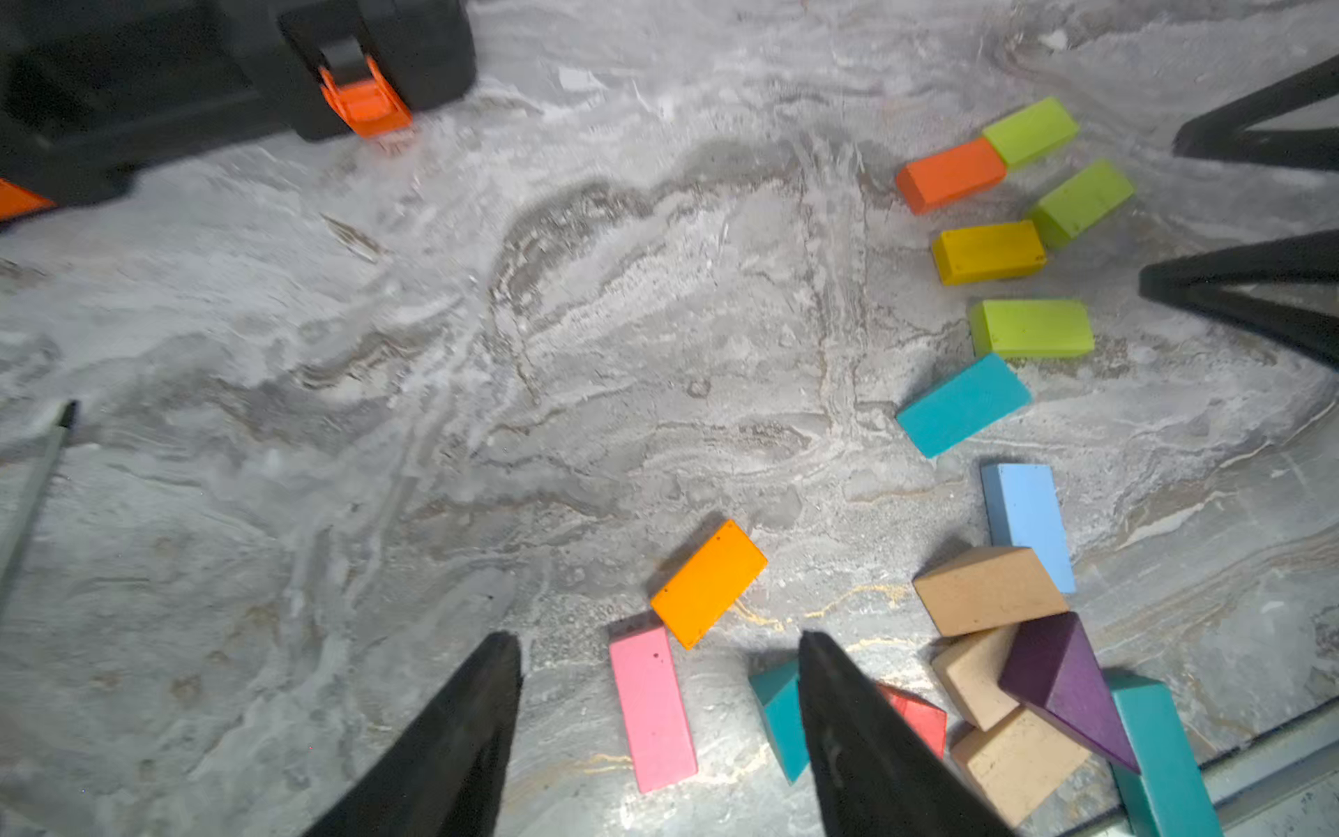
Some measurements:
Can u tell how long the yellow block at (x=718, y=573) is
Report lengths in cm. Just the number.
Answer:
5.8
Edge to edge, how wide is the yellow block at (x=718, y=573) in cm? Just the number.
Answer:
2.9
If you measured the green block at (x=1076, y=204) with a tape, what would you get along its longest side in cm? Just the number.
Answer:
6.4
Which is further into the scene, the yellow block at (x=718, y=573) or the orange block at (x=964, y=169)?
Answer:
orange block
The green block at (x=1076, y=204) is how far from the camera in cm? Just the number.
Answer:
29.1
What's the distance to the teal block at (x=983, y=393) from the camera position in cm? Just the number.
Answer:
24.6
